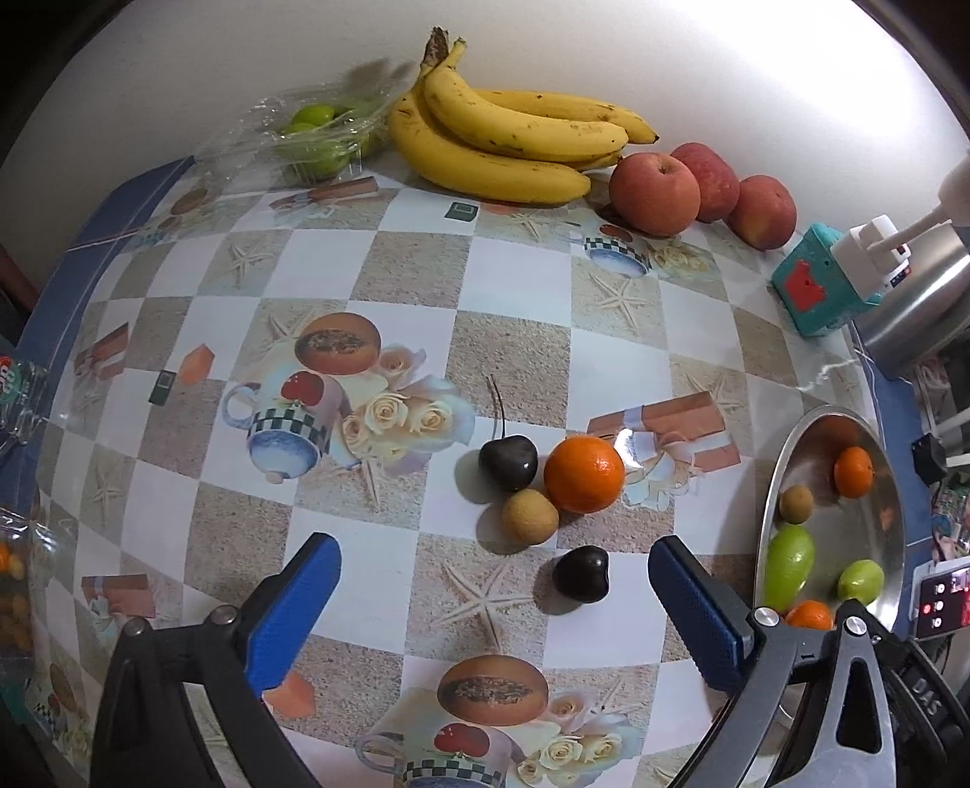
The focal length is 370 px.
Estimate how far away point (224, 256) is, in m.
0.209
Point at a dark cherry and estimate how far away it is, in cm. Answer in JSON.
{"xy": [581, 576], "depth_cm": 15.3}
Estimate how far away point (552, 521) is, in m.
0.158
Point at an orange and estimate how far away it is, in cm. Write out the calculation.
Position in the image: (584, 474)
Endpoints: (584, 435), (584, 513)
Size in pixels = 513 - 435 = 78 px
Real size ≈ 3.5 cm
Distance from the camera = focal length * real size / size in pixels = 370 * 3.5 / 78 = 16.6 cm
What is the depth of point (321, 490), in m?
0.172
